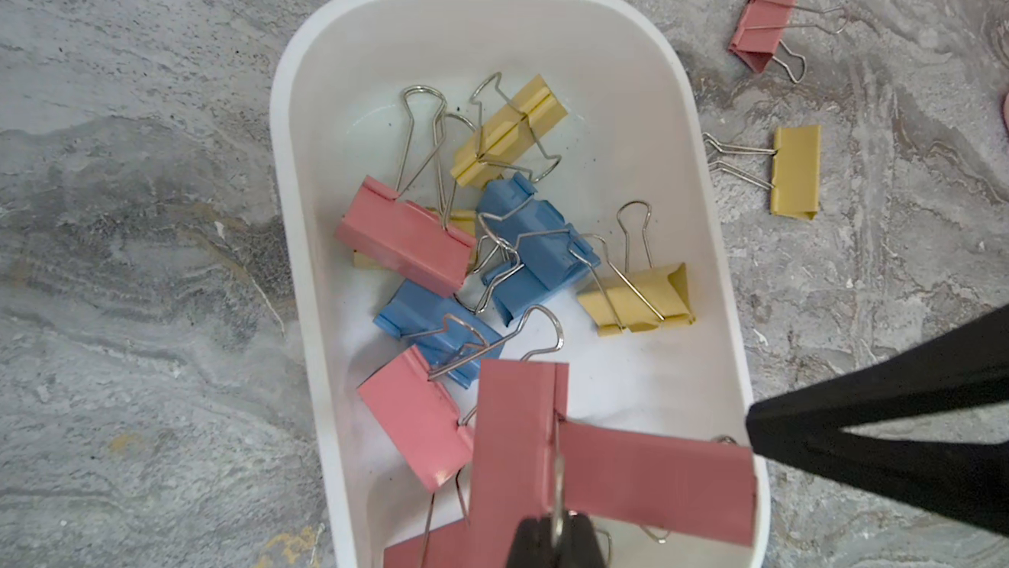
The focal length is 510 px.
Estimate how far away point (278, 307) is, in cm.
21.1
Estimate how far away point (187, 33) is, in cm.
21.0
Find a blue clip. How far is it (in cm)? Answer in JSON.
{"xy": [553, 272], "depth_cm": 22.7}
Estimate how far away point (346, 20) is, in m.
0.172
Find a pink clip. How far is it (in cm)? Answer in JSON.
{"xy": [391, 227], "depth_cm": 19.9}
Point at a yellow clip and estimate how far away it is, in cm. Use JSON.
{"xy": [513, 131], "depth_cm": 20.1}
